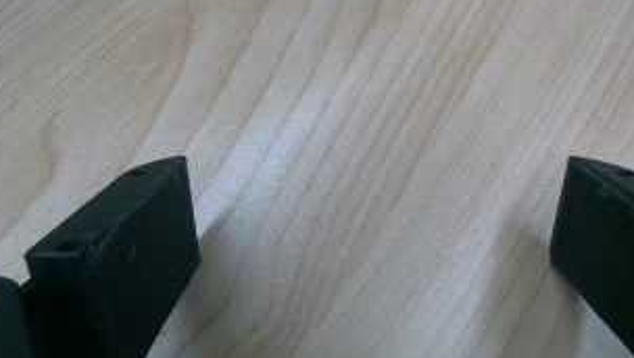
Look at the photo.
From the viewpoint, the point at x=318, y=9 is farther than the point at x=278, y=188 by approximately 25mm.
From the viewpoint, the point at x=34, y=38 is farther than the point at x=376, y=186 by approximately 25mm.
From the viewpoint, the point at x=34, y=55 is farther than the point at x=251, y=300 by approximately 33mm.
In camera coordinates, the point at x=188, y=130 has a depth of 115mm.
